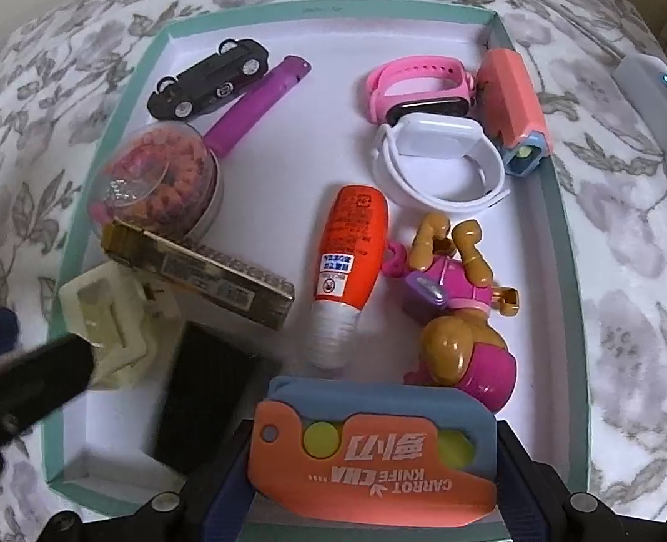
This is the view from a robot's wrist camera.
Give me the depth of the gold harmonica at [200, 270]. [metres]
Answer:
0.139
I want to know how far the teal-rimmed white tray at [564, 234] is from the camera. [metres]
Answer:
0.144
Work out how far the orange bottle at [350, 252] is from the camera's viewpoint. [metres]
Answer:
0.151
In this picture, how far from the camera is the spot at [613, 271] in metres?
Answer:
0.165
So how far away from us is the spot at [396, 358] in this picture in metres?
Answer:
0.156
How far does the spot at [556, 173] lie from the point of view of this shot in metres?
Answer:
0.151
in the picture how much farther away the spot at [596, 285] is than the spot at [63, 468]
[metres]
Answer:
0.032
